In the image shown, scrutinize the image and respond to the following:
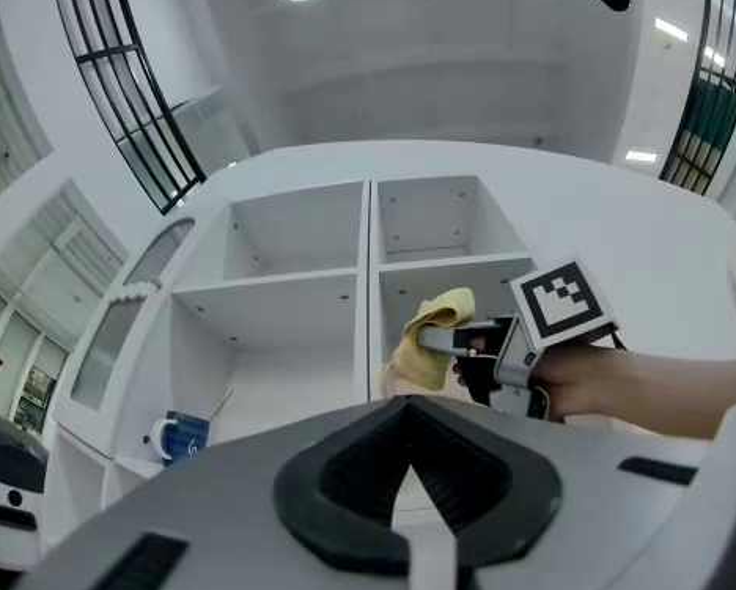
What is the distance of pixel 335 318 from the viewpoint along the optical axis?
469 mm

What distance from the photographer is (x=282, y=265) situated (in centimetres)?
75.7

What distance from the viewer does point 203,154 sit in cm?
254.5

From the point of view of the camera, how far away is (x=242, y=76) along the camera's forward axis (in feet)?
7.39

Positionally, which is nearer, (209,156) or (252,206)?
(252,206)

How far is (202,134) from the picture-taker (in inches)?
96.10

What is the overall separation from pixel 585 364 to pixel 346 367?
0.45 meters

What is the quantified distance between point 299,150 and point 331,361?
196.1 centimetres

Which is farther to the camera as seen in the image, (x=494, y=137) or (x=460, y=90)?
(x=494, y=137)

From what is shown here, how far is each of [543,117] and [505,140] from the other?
2.491ft

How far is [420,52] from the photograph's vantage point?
216.8 centimetres

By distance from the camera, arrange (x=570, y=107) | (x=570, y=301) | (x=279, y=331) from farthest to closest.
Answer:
1. (x=570, y=107)
2. (x=279, y=331)
3. (x=570, y=301)

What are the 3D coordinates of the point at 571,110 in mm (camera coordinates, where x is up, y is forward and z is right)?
(2891, 2256, 3138)

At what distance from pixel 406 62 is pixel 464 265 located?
3640 mm

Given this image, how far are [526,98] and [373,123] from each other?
94.19 inches

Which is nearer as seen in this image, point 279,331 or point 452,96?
point 279,331

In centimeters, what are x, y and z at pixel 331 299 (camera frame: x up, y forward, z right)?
(-0.9, 42.2, -6.5)

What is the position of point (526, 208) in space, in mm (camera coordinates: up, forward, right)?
(336, 768, 616)

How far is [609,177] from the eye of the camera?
810 mm

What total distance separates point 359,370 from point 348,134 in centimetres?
386.3

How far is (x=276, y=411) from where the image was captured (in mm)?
488

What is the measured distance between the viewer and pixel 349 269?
1.235 feet

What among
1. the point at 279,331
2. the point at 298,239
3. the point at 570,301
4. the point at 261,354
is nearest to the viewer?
the point at 570,301
